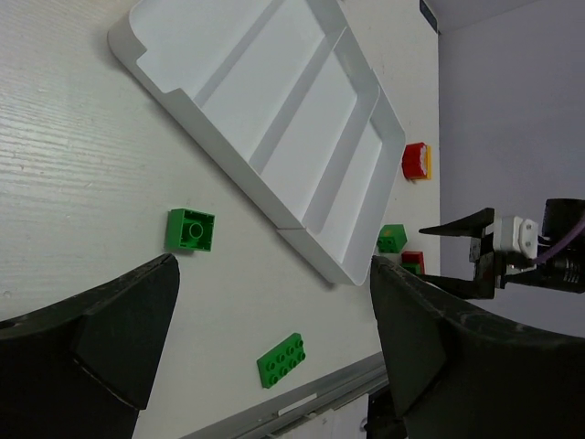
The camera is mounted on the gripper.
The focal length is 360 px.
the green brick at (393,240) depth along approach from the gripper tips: 0.25 meters
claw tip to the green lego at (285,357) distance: 0.28 meters
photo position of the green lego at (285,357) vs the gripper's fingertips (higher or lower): lower
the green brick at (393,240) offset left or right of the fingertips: 0.17 meters to the right
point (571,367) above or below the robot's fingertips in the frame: below
